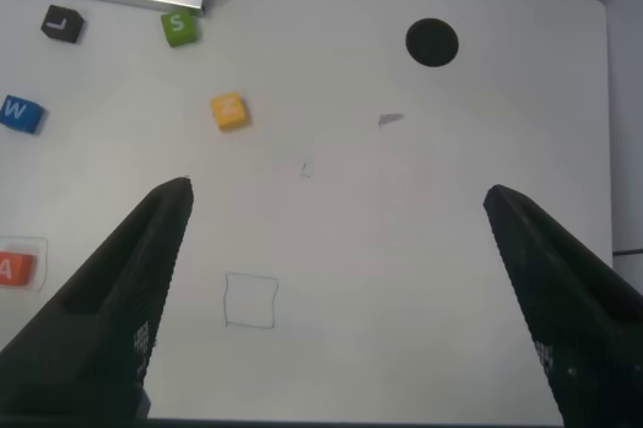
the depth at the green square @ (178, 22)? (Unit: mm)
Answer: Approx. 409 mm
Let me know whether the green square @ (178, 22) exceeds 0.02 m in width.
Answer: Yes
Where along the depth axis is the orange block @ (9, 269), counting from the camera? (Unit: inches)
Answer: Approx. 14.3 in
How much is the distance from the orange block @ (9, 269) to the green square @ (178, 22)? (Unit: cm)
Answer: Approx. 28.9 cm
